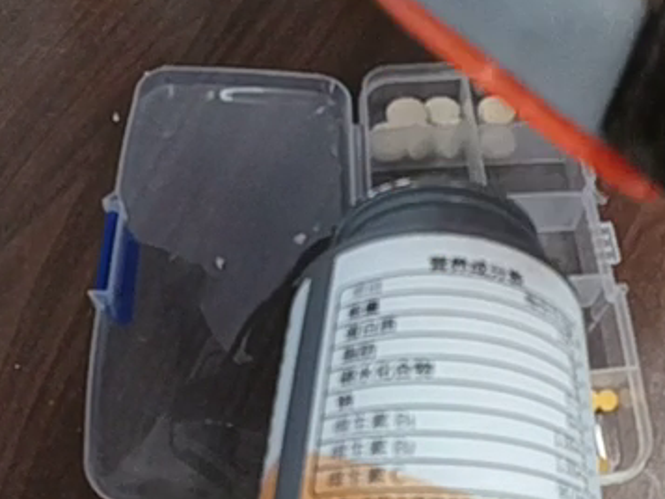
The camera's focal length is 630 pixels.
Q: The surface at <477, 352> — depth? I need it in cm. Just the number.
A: 7.6
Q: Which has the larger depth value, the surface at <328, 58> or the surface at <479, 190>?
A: surface at <328, 58>
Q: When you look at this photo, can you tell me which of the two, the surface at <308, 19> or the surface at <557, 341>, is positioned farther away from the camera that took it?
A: surface at <308, 19>
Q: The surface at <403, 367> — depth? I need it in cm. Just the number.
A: 7.6
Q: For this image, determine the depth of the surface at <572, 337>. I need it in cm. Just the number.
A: 8.5
